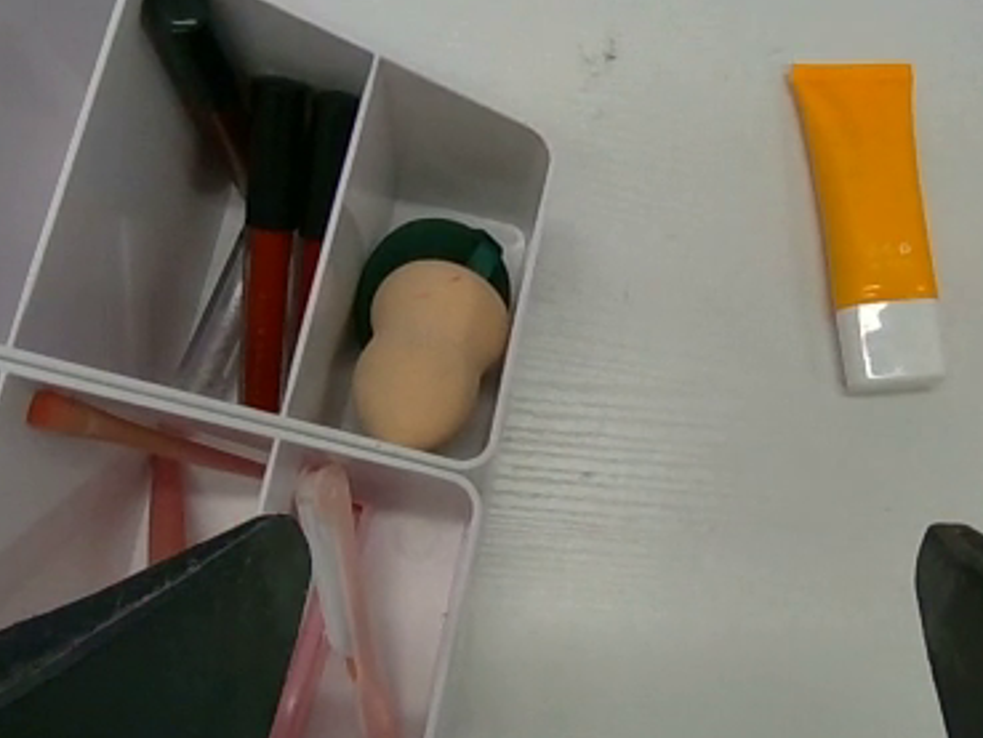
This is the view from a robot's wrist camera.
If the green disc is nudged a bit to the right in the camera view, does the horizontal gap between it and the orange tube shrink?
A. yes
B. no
A. yes
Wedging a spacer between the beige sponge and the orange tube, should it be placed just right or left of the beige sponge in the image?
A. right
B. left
A. right
